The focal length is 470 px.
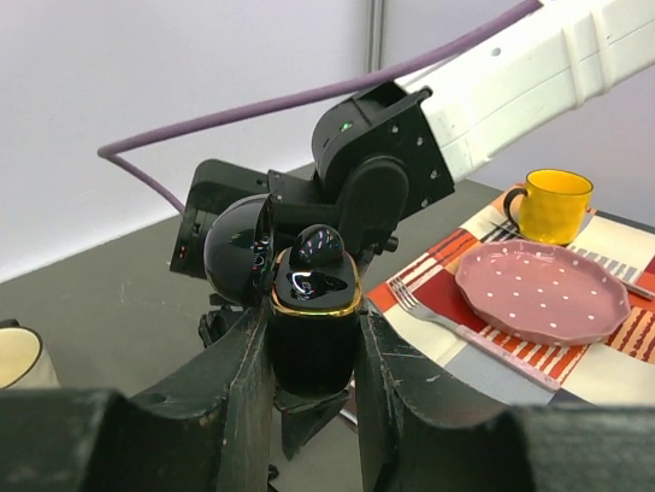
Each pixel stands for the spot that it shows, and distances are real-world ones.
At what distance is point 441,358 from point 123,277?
424 millimetres

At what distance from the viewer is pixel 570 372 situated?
0.487 m

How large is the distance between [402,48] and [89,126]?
2.045 ft

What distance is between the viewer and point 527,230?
2.291ft

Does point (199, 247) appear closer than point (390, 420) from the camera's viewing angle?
No

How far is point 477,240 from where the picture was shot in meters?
0.692

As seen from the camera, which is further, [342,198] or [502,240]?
[502,240]

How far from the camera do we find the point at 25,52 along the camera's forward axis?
1.866 feet

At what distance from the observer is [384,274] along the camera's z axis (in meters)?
0.636

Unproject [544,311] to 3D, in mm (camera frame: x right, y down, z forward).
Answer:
(254, 77, 556)

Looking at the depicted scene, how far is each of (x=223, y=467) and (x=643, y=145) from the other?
84.6 centimetres

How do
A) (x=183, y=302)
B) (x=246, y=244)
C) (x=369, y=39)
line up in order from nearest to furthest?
(x=246, y=244) → (x=183, y=302) → (x=369, y=39)

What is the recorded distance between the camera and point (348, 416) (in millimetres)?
439

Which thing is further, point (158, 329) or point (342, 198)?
point (158, 329)

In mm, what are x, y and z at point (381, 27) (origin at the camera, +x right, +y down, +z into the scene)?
(110, -451, 974)

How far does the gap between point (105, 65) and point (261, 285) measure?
0.651m

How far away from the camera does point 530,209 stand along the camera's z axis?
682 mm

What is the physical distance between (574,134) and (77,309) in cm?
79.7

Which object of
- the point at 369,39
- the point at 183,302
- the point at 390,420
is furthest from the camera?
the point at 369,39

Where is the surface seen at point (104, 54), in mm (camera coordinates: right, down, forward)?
(-308, -263, 634)

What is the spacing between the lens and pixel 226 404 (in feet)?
0.229

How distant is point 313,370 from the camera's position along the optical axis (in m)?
0.122

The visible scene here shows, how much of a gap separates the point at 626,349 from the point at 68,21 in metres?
0.774
